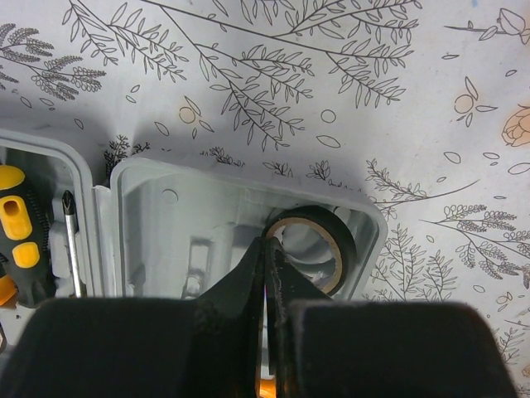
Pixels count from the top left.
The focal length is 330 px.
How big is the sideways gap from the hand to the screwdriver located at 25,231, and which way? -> Roughly 11.1 centimeters to the left for the screwdriver located at 25,231.
